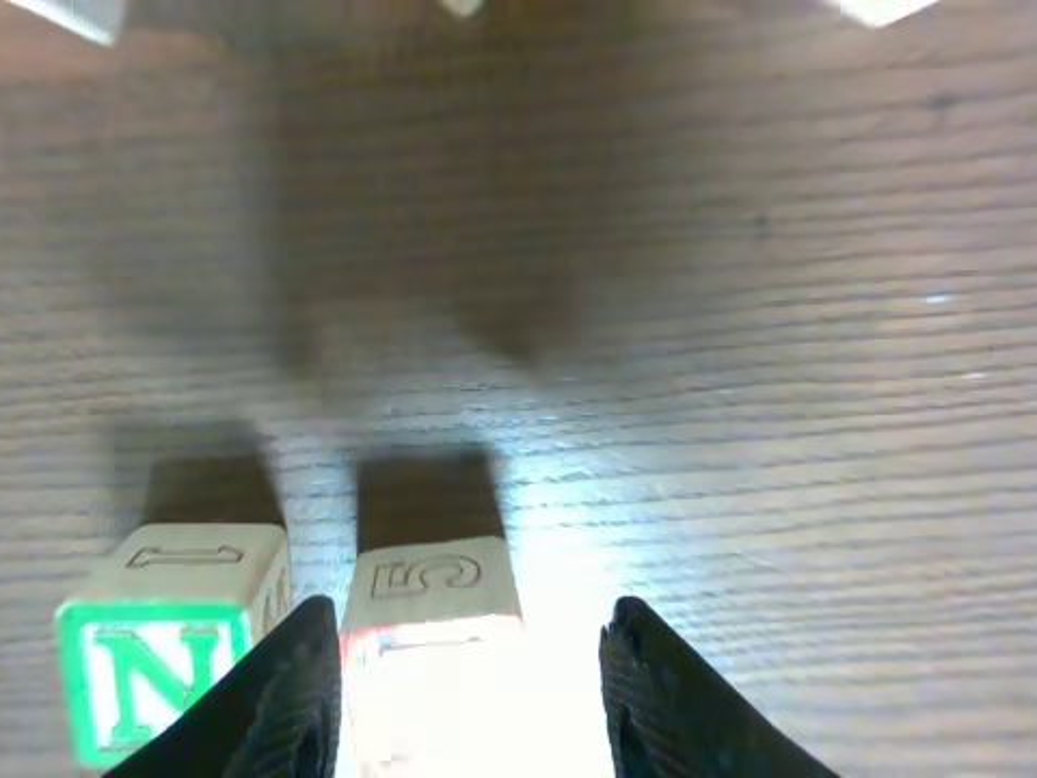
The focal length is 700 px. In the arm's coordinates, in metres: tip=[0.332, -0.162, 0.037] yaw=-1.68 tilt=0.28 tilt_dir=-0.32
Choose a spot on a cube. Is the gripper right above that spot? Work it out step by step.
Cube: at (184, 597)
Spot straight below the gripper: (446, 519)
Gap right in the picture: about -0.043 m
Gap up in the picture: about -0.003 m
Picture right, in the arm's axes = (cos(yaw), sin(yaw)) = (cos(-1.68), sin(-1.68)) = (-0.109, -0.994)
Picture up, in the arm's axes = (-sin(yaw), cos(yaw)) = (0.994, -0.109)
Move = gap right * picture right + gap up * picture up = -0.043 * (-0.109, -0.994) + (-0.003) * (0.994, -0.109) = (0.002, 0.043) m
Target = tip + move = (0.332, -0.162) + (0.002, 0.043) = (0.334, -0.119) m
Length of the move = sqrt(0.002^2 + 0.043^2) = 0.043 m
Lined up (within 0.02 m)? 0.043 >= 0.02, so no
